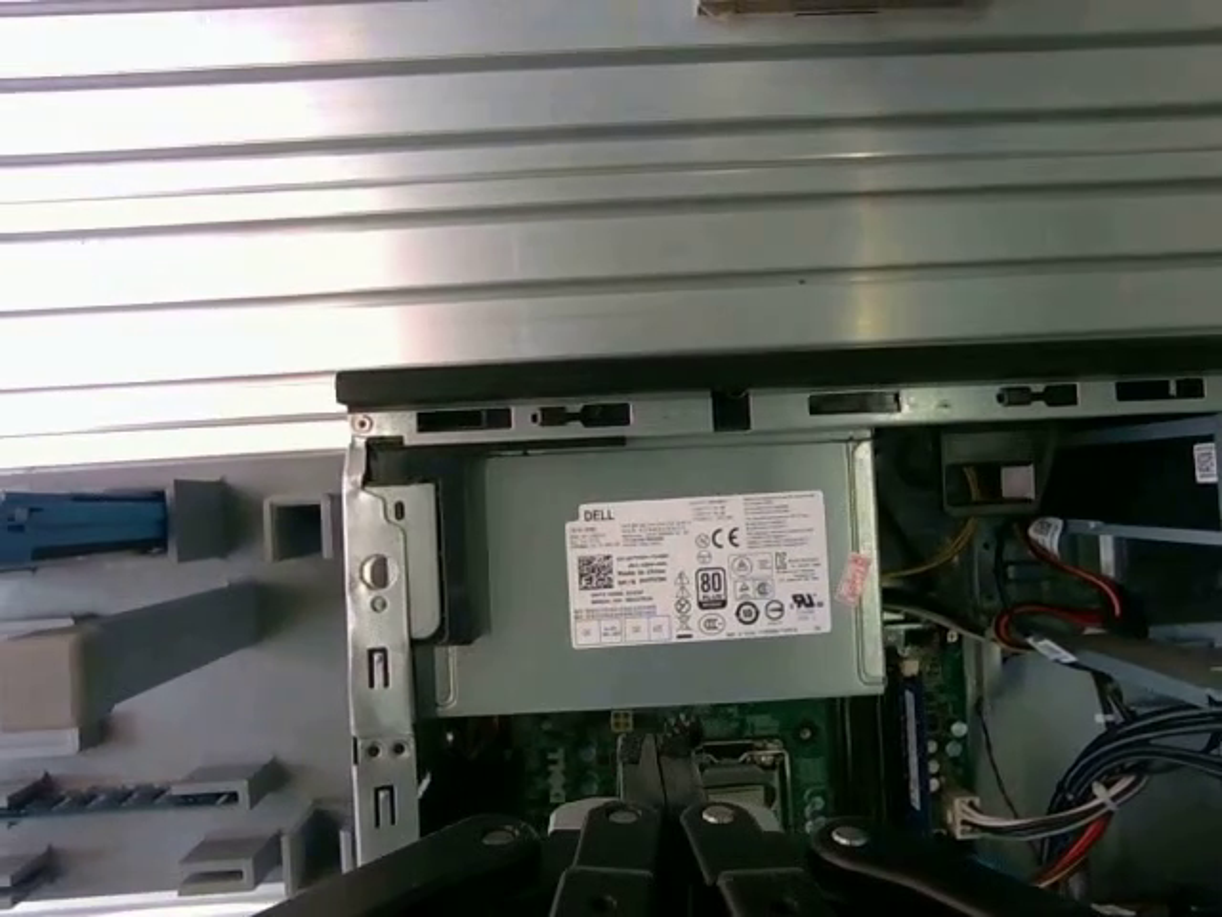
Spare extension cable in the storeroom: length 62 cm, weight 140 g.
How long does the power-supply box at (671, 572) measure from end to end? Report lengths in centimetres. Digits only.
10.7

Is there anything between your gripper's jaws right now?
No, the gripper doesn't appear to be holding anything.

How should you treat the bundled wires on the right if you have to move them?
Gently, without yanking or snagging them.

Would the power-supply box at (671, 572) make it through a 20cm-wide passage? (Y/N)
Y

Find the distance between the power-supply box at (671, 572) and the camera. Report lengths in centimetres. Digits only.
22.3

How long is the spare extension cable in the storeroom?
The spare extension cable is 62 cm long.

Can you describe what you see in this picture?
An opened desktop computer case lies on a ribbed metal surface, showing its internal parts and cables, with the gripper's jaws at the bottom edge and grey fixtures to the left.

